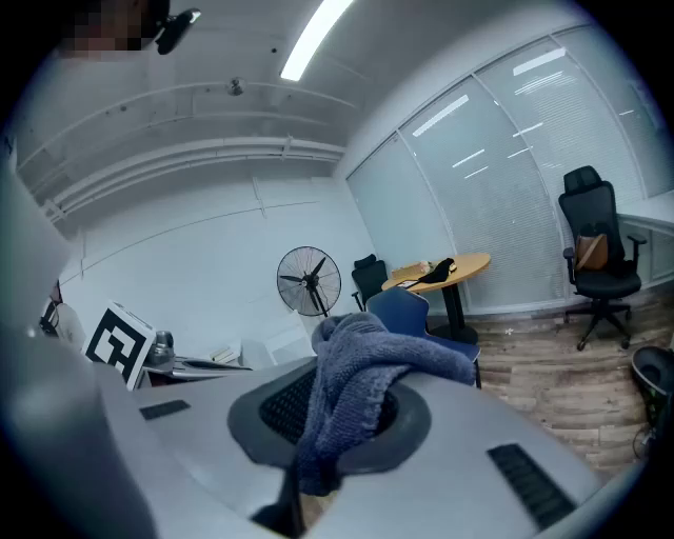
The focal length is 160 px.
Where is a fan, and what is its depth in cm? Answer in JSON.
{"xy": [308, 276], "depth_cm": 165.8}
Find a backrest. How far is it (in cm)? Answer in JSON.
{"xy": [401, 310], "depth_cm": 91.8}
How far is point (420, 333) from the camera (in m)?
0.911
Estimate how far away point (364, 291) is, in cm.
221.8
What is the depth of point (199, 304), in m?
1.313
